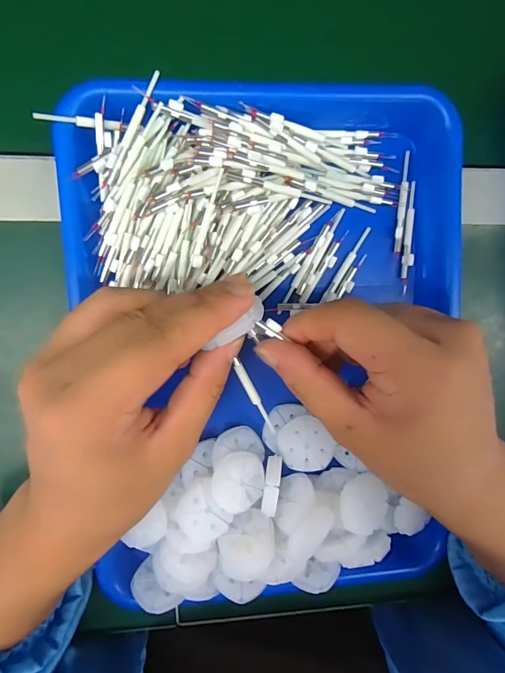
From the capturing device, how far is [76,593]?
237mm

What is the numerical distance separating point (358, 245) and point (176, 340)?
0.166 meters

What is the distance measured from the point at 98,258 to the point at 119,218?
1.10 inches

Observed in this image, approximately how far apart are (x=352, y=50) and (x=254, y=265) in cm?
68.0

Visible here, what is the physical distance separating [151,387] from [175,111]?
0.533 feet

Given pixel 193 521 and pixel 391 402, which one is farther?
pixel 193 521

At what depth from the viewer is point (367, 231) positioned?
262 millimetres

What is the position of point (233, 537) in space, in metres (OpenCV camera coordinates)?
(-0.012, 0.131, 0.246)

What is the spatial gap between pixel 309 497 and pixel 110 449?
14.9 centimetres

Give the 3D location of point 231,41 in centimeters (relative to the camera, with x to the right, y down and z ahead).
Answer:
(-3.9, -54.2, 69.1)

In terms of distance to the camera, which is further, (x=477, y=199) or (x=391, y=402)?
(x=477, y=199)

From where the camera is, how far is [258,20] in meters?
0.675

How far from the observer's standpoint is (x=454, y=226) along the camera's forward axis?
247mm

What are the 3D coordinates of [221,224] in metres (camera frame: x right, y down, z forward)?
(-0.020, -0.072, 0.240)

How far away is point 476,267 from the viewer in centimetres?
28.3

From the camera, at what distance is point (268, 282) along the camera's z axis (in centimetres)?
25.5

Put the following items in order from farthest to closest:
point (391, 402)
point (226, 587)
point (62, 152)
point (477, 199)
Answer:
point (477, 199)
point (226, 587)
point (62, 152)
point (391, 402)

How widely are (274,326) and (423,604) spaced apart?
0.282 m

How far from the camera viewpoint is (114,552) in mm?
259

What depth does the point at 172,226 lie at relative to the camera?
23.1 cm

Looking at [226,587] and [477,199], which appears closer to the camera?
[226,587]

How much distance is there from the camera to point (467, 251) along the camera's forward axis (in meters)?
0.280

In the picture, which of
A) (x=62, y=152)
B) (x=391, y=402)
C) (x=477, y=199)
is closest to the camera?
(x=391, y=402)
